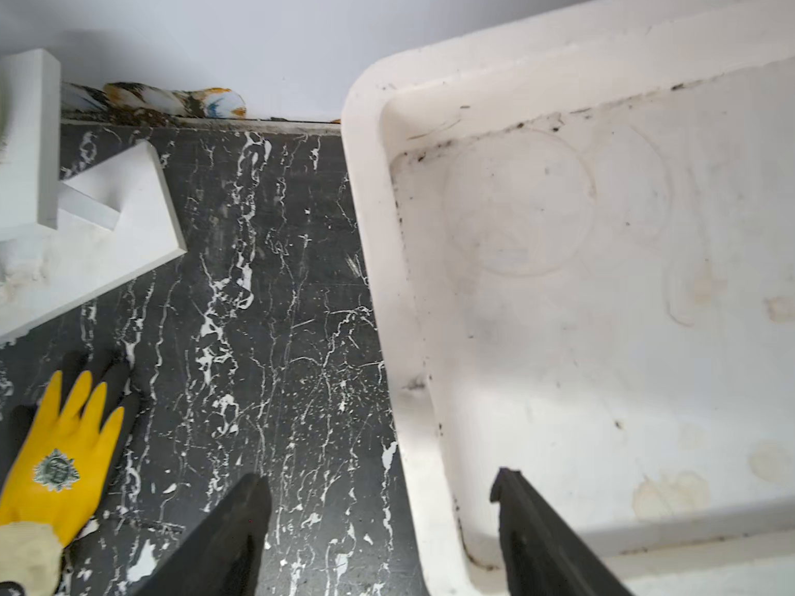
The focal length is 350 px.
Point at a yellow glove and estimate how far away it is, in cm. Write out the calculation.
Position in the image: (54, 486)
Edge pixels: (17, 455), (103, 493)
Span in the image = √((103 − 17)² + (493 − 455)²) = 94 px
Physical span ≈ 9.8 cm
Distance from the camera = focal length × physical span ÷ span in the image = 350 × 9.8 ÷ 94 = 36.5 cm
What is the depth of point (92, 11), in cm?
33.2
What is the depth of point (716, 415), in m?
0.145
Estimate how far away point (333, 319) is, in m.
0.400
